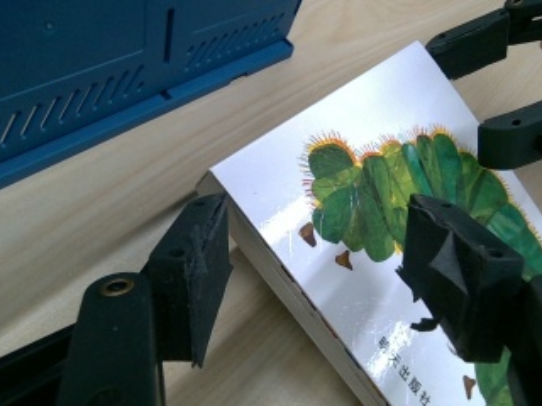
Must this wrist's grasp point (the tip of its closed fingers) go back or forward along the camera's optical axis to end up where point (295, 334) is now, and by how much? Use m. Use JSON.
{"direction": "forward", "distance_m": 0.024}

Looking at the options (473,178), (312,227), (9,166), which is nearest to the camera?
(312,227)

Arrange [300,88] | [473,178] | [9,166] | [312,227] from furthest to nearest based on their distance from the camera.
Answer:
[300,88]
[473,178]
[9,166]
[312,227]

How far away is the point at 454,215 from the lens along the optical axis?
7.6 cm

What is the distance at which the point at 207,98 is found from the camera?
17.5 cm

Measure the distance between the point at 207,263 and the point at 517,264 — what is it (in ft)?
0.185

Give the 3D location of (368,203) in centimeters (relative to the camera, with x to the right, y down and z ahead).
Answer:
(3.3, 0.0, 12.3)

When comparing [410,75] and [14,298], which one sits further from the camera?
[410,75]

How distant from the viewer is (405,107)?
14.7 centimetres

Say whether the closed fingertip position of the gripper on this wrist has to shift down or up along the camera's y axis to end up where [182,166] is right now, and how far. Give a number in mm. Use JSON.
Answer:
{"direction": "up", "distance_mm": 21}

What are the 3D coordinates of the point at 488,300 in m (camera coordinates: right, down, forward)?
(0.037, 0.016, 0.060)

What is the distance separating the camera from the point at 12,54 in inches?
3.98

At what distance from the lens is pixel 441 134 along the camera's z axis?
15.1 cm

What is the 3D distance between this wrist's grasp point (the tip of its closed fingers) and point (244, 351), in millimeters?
54

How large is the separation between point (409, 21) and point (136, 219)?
0.252m

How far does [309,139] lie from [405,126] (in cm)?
5.4

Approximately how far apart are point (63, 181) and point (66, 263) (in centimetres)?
3.1

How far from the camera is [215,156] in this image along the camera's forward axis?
0.162 m

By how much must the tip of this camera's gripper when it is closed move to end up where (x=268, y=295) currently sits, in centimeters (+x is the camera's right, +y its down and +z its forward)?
(-1.6, 2.9, 2.8)

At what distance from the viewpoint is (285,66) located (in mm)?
204

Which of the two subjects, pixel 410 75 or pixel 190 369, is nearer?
pixel 190 369

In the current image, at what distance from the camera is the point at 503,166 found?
0.141 m

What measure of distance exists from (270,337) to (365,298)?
4.1 cm

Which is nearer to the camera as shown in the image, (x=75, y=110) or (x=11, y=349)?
(x=11, y=349)

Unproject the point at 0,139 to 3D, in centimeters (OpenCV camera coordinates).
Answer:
(-8.6, -2.0, 11.9)

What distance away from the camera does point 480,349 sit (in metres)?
0.062

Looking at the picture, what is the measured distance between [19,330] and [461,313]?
120mm
